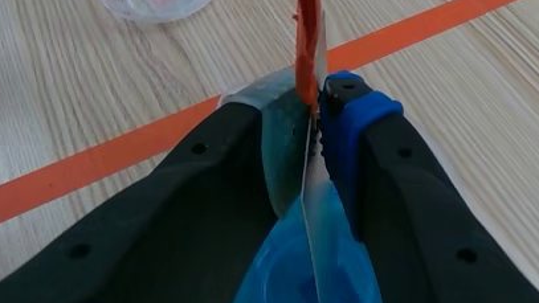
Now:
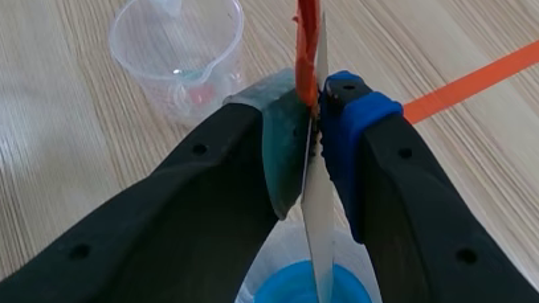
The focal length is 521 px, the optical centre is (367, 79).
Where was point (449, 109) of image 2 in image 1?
[491, 13]
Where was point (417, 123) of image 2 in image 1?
[451, 27]
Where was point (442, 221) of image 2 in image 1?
on the gripper
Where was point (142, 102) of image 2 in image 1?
[83, 1]
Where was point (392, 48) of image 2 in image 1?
out of view
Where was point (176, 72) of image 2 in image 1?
out of view
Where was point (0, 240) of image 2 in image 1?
out of view
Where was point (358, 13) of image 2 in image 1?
out of view
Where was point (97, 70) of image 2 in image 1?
out of view
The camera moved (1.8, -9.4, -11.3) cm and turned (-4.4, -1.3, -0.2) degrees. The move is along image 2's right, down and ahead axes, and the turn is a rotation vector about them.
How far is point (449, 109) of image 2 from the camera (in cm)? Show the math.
Match in image 1: (491, 13)
Lens distortion: small
Without the rotation = (491, 13) rotated by (4.4, 1.3, 0.2) degrees = (506, -28)
Parallax in y = -28 - 109 = -137 px
Pixels from centre = -28 - 79 = -107 px
Depth = (focal length · move down - pixels from centre · move ahead) / parallax = (521 · (-9.4) - (-107) · (-11.3)) / (-137) = (-4897.4 - 1209.1) / (-137) = -6106.5 / (-137) = 44.6 cm
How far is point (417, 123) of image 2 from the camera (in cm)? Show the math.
Match in image 1: (451, 27)
Lens distortion: small
Without the rotation = (451, 27) rotated by (4.4, 1.3, 0.2) degrees = (464, -14)
Parallax in y = -14 - 123 = -137 px
Pixels from centre = -14 - 79 = -93 px
Depth = (focal length · move down - pixels from centre · move ahead) / parallax = (521 · (-9.4) - (-93) · (-11.3)) / (-137) = (-4897.4 - 1050.9) / (-137) = -5948.3 / (-137) = 43.4 cm
